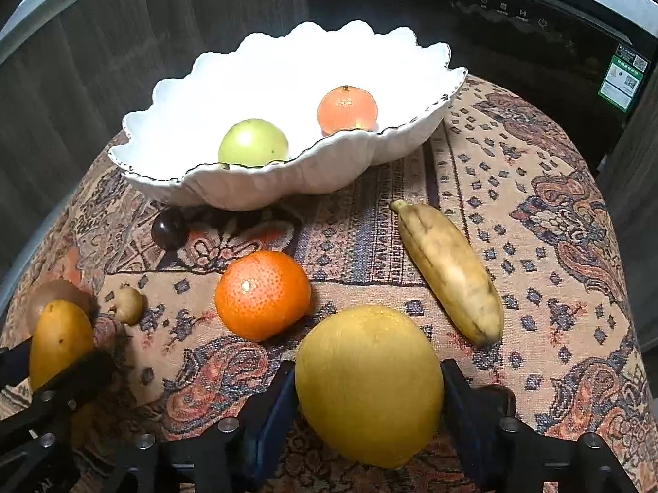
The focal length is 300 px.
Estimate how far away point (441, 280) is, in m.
0.141
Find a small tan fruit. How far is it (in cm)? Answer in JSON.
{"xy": [129, 304], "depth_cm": 14.1}
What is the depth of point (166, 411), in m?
0.125
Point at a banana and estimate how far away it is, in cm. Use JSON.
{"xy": [453, 271], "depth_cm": 13.8}
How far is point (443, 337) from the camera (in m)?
0.147
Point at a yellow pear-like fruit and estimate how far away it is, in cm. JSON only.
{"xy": [368, 385], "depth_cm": 9.2}
